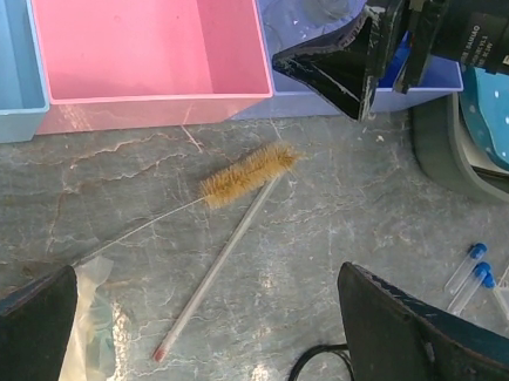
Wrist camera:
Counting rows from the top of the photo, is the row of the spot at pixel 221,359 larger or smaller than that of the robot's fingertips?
larger

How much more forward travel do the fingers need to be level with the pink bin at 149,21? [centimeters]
25.7 cm

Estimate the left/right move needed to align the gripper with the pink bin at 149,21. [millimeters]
left 45 mm

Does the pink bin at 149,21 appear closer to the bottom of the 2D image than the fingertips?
no

